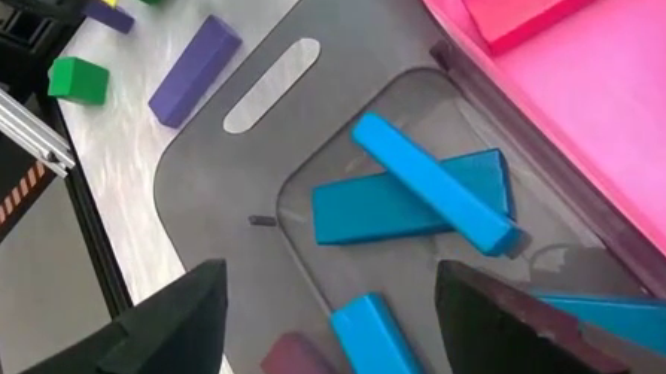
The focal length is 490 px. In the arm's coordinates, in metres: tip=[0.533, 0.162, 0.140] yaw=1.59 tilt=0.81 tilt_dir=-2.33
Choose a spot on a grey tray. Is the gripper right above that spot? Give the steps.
Grey tray: pixel (261, 152)
Spot straight below the gripper: (495, 280)
Gap right in the picture ~ -0.110 m
Gap up in the picture ~ 0.069 m
Picture right, in the arm's axes = (cos(yaw), sin(yaw)) = (cos(1.59), sin(1.59)) = (-0.019, 1.000)
Picture up, in the arm's axes = (-sin(yaw), cos(yaw)) = (-1.000, -0.019)
Move = gap right * picture right + gap up * picture up = -0.110 * (-0.019, 1.000) + 0.069 * (-1.000, -0.019) = (-0.067, -0.111) m
New position = tip + move = (0.533, 0.162) + (-0.067, -0.111) = (0.466, 0.051) m
Length of the move = sqrt((-0.067)**2 + (-0.111)**2) = 0.130 m
Lined up (within 0.02 m)? 0.130 >= 0.02, so no
